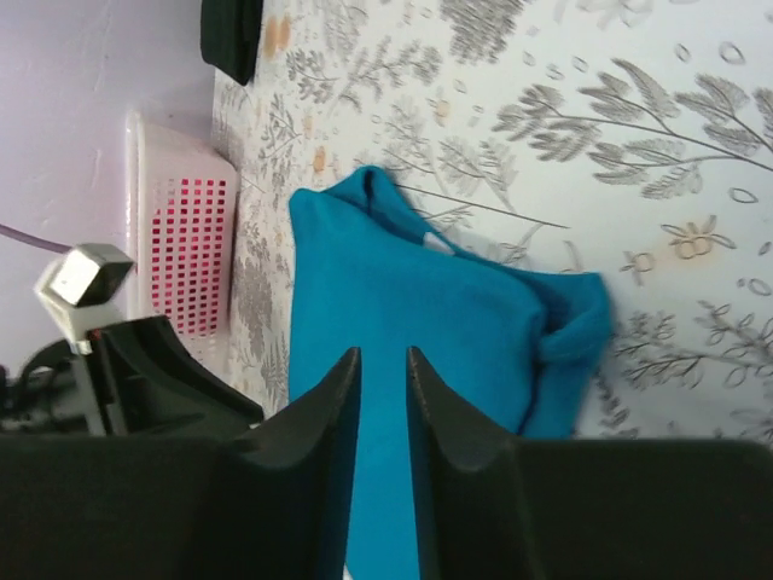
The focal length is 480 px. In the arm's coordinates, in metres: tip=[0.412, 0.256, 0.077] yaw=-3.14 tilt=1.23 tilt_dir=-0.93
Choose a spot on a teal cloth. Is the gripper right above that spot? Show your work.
Teal cloth: pixel (516, 338)
Where the gripper would land: (501, 347)
Offset right in the image ≈ 0.008 m
Offset up in the image ≈ 0.004 m
Image right, in the arm's axes = (cos(yaw), sin(yaw)) = (cos(-3.14), sin(-3.14)) = (-1.000, -0.002)
Image up, in the arm's axes = (-sin(yaw), cos(yaw)) = (0.002, -1.000)
Move = offset right · image right + offset up · image up = 0.008 · (-1.000, -0.002) + 0.004 · (0.002, -1.000) = (-0.008, -0.004) m
Target = tip + move = (0.412, 0.256) + (-0.008, -0.004) = (0.404, 0.252) m
Distance to move = √((-0.008)² + (-0.004)²) = 0.009 m
Lined up (within 0.02 m)? 0.009 < 0.02, so yes
